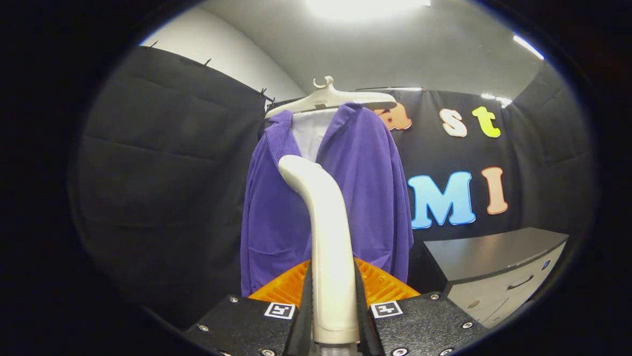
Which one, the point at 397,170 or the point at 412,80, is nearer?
the point at 397,170

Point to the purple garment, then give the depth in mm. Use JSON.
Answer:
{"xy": [370, 193], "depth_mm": 327}

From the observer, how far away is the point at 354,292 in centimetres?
8.7

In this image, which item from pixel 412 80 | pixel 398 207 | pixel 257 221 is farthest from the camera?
pixel 412 80

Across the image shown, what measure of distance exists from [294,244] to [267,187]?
0.155m

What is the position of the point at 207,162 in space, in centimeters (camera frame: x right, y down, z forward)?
(-57.6, -9.7, 80.5)

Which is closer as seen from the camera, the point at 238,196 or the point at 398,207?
the point at 398,207

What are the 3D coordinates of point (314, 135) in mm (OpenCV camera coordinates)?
(-5, -115, 408)

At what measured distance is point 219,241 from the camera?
780 mm

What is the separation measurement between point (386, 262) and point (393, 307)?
27.1 cm

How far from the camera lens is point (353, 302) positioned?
0.081 m

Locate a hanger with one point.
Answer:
(332,98)

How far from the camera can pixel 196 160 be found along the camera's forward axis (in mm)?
750

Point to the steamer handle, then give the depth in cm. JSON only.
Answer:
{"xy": [327, 241], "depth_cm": 11.6}

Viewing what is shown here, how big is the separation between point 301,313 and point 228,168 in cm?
100.8

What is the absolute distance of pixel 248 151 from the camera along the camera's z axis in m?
1.089

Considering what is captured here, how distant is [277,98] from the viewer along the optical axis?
2.174 meters

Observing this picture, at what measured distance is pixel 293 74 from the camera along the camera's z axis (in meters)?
2.522

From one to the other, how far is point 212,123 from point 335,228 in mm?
1039

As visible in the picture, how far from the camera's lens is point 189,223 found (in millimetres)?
678
